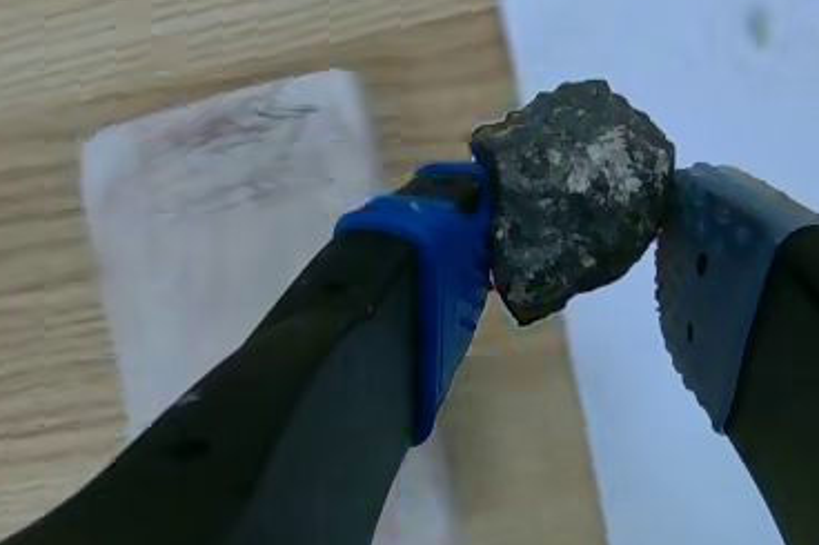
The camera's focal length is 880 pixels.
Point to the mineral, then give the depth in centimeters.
column 577, row 190, 11.5 cm

